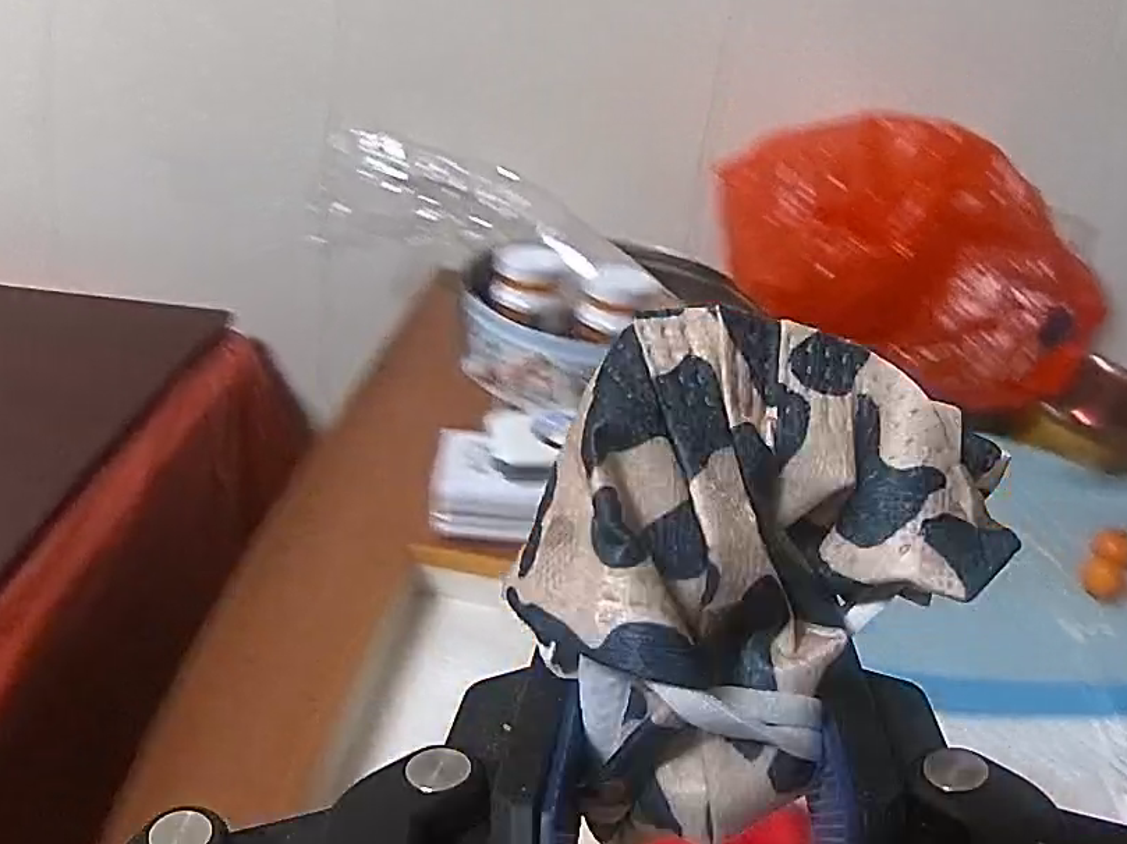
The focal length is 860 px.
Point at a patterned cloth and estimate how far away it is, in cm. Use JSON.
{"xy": [750, 474], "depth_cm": 9.2}
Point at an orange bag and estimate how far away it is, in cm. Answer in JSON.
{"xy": [896, 236], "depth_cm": 63.8}
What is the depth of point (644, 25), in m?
0.778
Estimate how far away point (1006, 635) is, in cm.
51.8
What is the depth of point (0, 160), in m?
0.779
